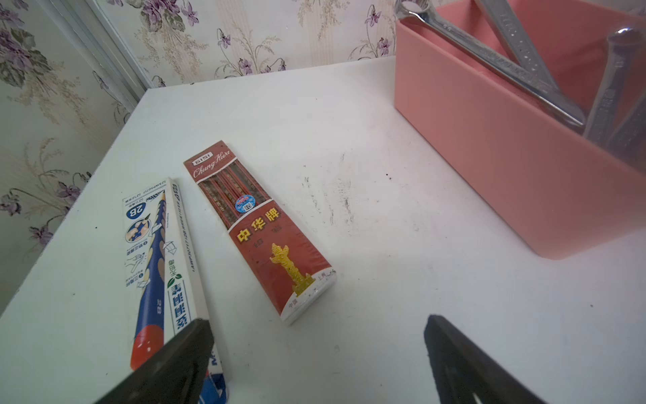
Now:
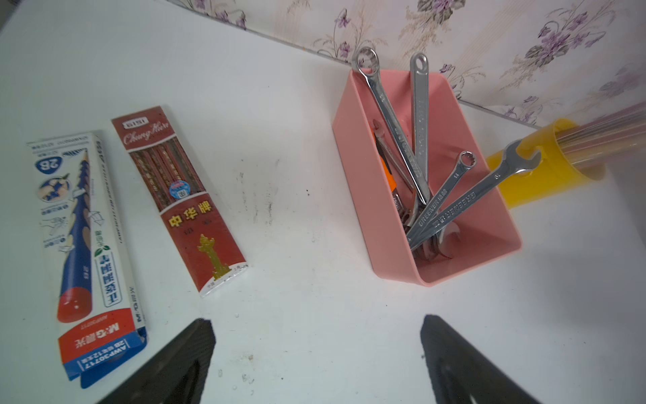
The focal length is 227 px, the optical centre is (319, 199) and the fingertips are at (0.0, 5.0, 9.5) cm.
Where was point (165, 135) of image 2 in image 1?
[227, 161]
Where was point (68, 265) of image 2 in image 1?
[144, 301]
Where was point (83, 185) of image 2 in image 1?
[160, 220]
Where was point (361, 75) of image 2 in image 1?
[412, 17]
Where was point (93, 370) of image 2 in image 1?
out of view
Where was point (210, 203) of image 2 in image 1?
[277, 210]
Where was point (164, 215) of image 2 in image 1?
[232, 232]
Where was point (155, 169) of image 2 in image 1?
[221, 191]
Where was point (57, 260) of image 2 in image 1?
[135, 297]
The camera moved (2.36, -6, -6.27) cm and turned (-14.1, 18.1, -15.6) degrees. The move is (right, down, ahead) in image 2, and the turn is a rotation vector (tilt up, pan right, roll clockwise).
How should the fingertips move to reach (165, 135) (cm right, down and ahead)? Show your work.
In image 1: (227, 161)
Lens distortion: small
With the camera's turn undone = (227, 161) rotated by (14.1, -18.1, 15.6) degrees = (141, 40)
Shift in y = 40 - 135 = -95 px
Pixels from centre = 40 - 199 = -159 px
Depth = (focal length · move down - pixels from centre · move ahead) / shift = (227 · (-6) - (-159) · (-6.27)) / (-95) = (-1362 - 996.93) / (-95) = -2358.93 / (-95) = 24.8 cm
Right of the camera ≈ -16.9 cm
Down from the camera ≈ -6.6 cm
Offset = (right, down, depth) - fingertips = (-16.9, -6.6, 24.8) - (0.0, 5.0, 9.5) = (-16.9, -11.6, 15.3) cm
Between the fingers? no
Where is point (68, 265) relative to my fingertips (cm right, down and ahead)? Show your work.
In image 1: (144, 301)
Lens distortion: small
With the camera's turn undone = (144, 301) rotated by (14.1, -18.1, 15.6) degrees = (-18, 189)
Shift in x = -18 - 68 = -86 px
Pixels from centre = -18 - 319 = -337 px
Depth = (focal length · move right - pixels from centre · move ahead) / shift = (227 · 2.36 - (-337) · (-6.27)) / (-86) = (535.72 - 2112.99) / (-86) = -1577.27 / (-86) = 18.3 cm
Right of the camera ≈ -20.4 cm
Down from the camera ≈ 5.0 cm
Offset = (right, down, depth) - fingertips = (-20.4, 5.0, 18.3) - (0.0, 5.0, 9.5) = (-20.4, 0.0, 8.8) cm
Between the fingers? no
